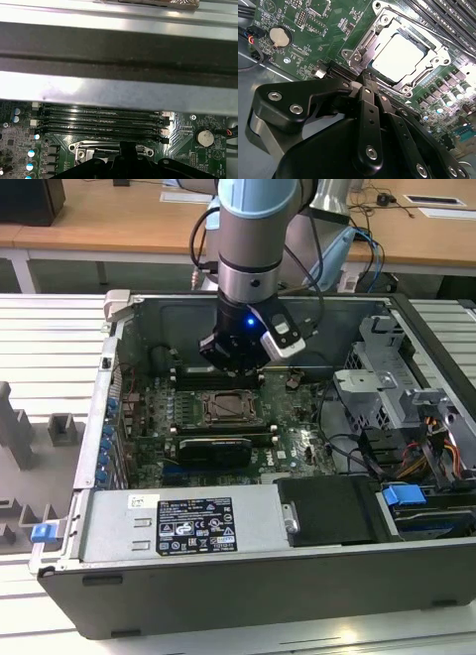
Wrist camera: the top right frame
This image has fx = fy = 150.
> Which one is less deep in the scene, pixel (454,76) or pixel (267,130)? Reply in plain English.
Pixel (267,130) is in front.
> In this picture, how far from the camera is the cpu cover seen at (424,72)? Reply in plain English.
The camera is 16.3 centimetres from the cpu cover seen at (424,72).
> Say the depth of the coin battery seen at (279,36). Reply in plain English.
I'd say 14.9 centimetres.
> please estimate depth for pixel (262,30)
Reply in plain English.
About 15.2 centimetres from the camera.
